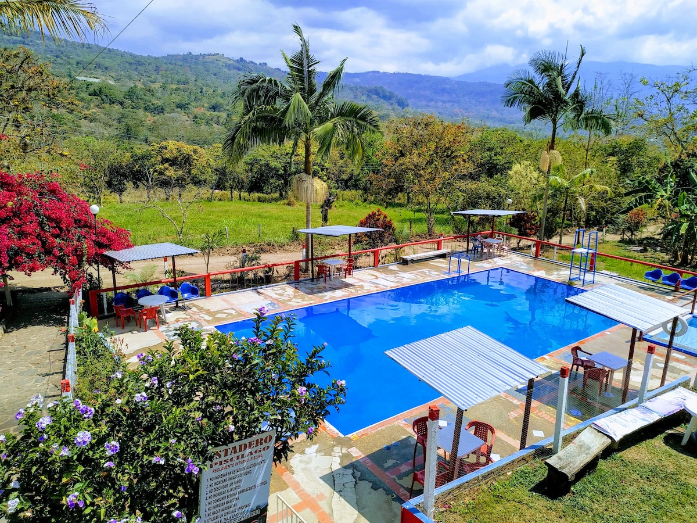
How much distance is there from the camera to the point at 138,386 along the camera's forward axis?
4219 mm

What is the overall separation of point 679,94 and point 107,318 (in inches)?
998

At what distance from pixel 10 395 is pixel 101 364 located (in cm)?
191

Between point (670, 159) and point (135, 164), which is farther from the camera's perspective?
point (135, 164)

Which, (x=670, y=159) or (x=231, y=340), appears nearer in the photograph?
(x=231, y=340)

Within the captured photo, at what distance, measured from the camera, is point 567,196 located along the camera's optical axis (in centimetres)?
2136

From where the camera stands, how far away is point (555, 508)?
5.71 metres

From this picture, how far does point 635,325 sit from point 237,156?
12.8 metres

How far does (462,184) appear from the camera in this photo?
81.4 feet

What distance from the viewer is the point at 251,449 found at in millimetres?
4598

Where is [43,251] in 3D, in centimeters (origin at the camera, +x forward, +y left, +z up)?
(1107, 750, 25)

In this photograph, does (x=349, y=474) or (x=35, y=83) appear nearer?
(x=349, y=474)

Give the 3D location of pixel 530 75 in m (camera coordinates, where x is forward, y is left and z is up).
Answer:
(19.84, -8.03, 8.21)

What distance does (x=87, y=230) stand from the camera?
1207 cm

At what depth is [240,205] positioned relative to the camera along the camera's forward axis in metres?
35.8

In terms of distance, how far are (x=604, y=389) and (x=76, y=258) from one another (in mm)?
12580

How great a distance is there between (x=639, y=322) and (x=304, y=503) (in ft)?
20.5

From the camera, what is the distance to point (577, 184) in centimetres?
2238

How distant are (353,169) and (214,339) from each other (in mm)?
37868

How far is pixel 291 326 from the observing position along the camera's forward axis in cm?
534

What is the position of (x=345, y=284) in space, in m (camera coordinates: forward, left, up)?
(16.77, 0.10, -0.86)

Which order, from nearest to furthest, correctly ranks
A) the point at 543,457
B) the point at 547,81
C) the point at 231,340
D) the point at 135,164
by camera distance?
the point at 231,340 < the point at 543,457 < the point at 547,81 < the point at 135,164

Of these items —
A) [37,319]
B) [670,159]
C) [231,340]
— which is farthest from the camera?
[670,159]
